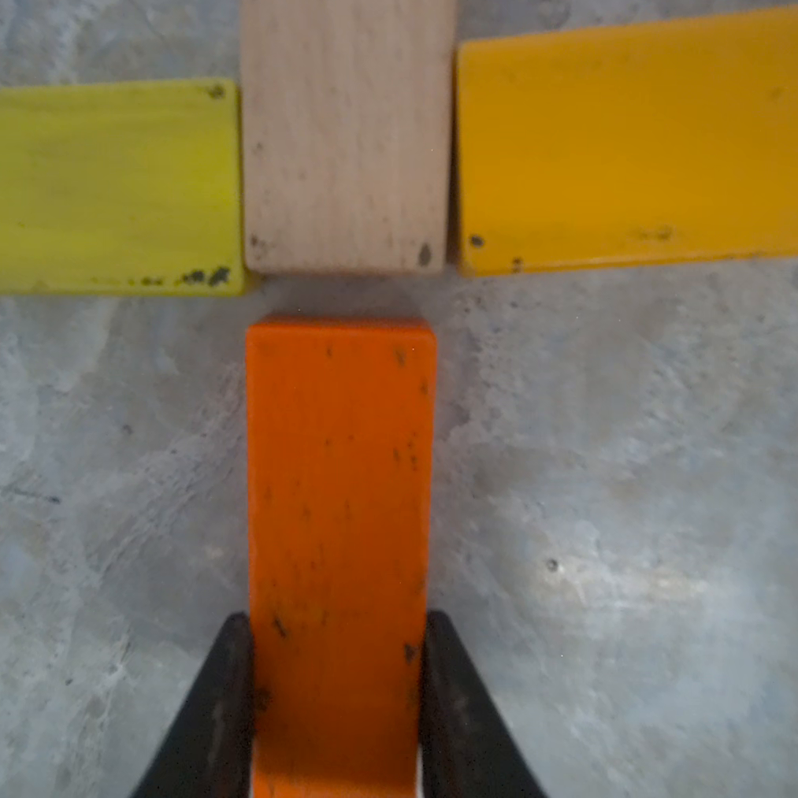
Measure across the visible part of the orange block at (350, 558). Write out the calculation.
Actual size ≈ 2.8 cm
Opposite edges: (250, 558), (427, 558)
Size in the image = 427 - 250 = 177 px
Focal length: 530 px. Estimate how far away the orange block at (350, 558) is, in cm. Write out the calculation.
Depth = focal length * actual size / size in the image = 530 * 2.8 / 177 = 8.4 cm
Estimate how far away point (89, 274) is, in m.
0.081
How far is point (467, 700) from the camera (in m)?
0.071
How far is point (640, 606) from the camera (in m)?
0.095
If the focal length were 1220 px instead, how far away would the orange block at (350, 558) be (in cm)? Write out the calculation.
Depth = focal length * actual size / size in the image = 1220 * 2.8 / 177 = 19.3 cm
